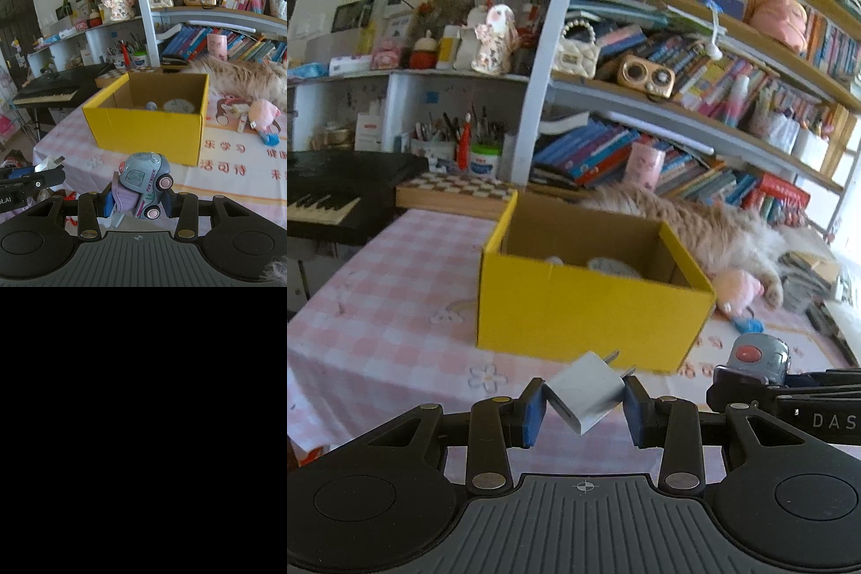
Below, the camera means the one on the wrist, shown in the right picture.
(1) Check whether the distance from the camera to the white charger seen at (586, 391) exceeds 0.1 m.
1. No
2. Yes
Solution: 2. Yes
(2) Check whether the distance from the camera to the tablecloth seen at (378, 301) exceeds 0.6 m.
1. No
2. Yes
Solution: 1. No
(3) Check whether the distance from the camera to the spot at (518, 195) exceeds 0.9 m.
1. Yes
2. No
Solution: 2. No
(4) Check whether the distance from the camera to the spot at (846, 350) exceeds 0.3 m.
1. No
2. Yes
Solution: 2. Yes
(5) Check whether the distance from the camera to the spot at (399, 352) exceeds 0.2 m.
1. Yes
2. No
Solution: 1. Yes
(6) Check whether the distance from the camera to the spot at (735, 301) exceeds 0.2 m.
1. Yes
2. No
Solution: 1. Yes
